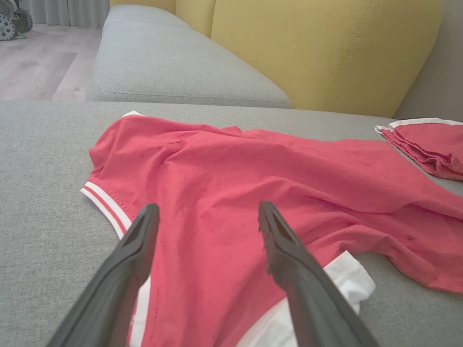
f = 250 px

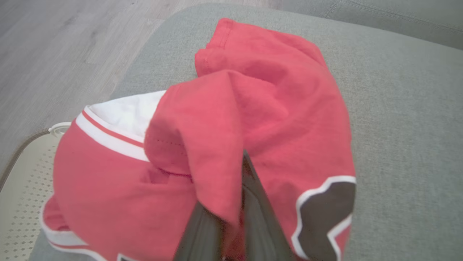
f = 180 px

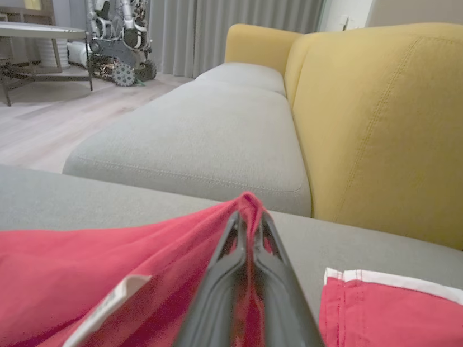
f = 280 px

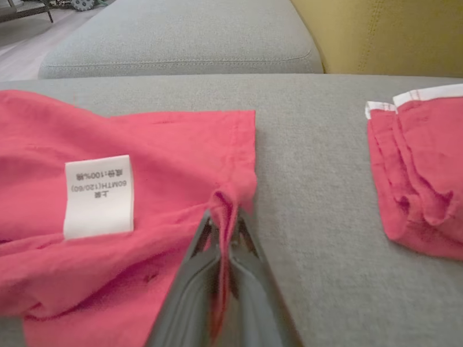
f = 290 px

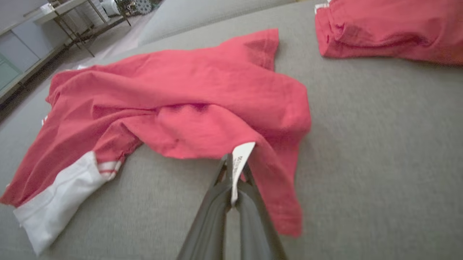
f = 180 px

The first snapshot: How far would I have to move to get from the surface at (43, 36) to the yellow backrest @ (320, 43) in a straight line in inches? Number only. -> 106.3
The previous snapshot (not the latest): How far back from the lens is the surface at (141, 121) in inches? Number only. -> 9.2
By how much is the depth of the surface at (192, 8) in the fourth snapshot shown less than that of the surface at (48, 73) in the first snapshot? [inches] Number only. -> 32.8
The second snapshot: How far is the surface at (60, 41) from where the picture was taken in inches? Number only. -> 27.3
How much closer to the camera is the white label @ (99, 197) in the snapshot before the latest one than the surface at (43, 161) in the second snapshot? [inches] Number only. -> 10.3
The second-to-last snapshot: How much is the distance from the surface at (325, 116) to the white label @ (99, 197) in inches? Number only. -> 7.9
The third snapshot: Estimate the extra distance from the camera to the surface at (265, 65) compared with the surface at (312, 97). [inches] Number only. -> 66.2
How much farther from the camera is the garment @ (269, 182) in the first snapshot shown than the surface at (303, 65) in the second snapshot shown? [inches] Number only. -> 3.9
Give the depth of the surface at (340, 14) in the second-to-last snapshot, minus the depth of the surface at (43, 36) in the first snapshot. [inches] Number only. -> -68.1
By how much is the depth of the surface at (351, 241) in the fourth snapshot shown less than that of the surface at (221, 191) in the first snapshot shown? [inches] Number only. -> 2.6
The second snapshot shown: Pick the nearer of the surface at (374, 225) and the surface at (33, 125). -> surface at (374, 225)
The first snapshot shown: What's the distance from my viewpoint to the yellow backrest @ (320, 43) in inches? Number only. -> 27.8
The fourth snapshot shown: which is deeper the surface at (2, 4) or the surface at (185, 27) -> surface at (2, 4)
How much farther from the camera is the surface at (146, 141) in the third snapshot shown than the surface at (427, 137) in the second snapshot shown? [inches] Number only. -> 20.2
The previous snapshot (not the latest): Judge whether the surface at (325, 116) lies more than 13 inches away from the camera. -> No
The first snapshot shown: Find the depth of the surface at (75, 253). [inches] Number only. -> 6.7
